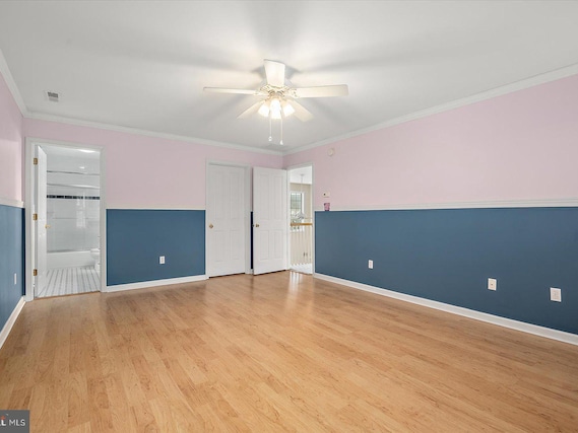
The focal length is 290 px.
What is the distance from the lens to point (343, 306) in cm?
360

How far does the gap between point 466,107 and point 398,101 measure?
74 centimetres

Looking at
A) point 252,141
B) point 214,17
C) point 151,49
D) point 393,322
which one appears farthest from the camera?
point 252,141

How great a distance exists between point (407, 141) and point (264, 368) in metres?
3.26

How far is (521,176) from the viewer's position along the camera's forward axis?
9.56 ft

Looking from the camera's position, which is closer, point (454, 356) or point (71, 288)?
point (454, 356)

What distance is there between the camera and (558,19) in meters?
2.00

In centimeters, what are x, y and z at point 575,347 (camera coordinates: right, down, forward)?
(245, 112, 253)

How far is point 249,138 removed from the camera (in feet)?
16.3

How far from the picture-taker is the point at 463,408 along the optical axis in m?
1.72

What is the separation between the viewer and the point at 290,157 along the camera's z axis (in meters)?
5.96

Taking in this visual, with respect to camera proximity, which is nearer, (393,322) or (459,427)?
(459,427)

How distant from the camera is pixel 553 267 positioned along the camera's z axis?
8.93 ft

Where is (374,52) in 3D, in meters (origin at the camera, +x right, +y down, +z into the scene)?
(0.69, -1.33, 2.37)

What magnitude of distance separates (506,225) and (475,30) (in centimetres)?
190

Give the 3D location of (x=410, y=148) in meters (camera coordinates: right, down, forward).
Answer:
(1.60, -0.89, 3.85)

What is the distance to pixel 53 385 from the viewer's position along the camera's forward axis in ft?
6.19

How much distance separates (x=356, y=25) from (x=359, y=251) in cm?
316

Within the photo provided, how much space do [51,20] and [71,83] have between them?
1.09m

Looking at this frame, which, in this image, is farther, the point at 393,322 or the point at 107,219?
the point at 107,219

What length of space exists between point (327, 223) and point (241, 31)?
3.47 metres

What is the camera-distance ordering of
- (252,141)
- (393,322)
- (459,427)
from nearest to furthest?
(459,427) → (393,322) → (252,141)

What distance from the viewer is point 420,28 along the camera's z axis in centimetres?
209
